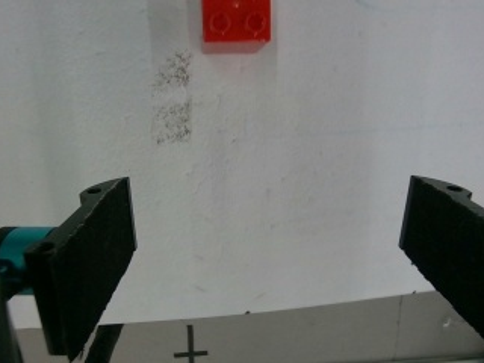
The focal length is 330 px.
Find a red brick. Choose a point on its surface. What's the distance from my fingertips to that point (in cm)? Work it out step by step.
Where the fingertips would meet: pixel (258, 200), depth ~ 11.2 cm
Red brick: pixel (238, 23), depth ~ 14.9 cm
Ahead = object depth - fingertip depth = 14.9 - 11.2 = 3.7 cm
Right of the fingertips ~ -0.6 cm
Down from the fingertips ~ -7.8 cm
Total distance = sqrt(ahead**2 + right**2 + down**2) = sqrt(3.7**2 + (-0.6)**2 + (-7.8)**2) = 8.7 cm
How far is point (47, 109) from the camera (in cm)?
18.8
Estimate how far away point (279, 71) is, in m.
0.196
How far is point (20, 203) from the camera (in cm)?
19.9
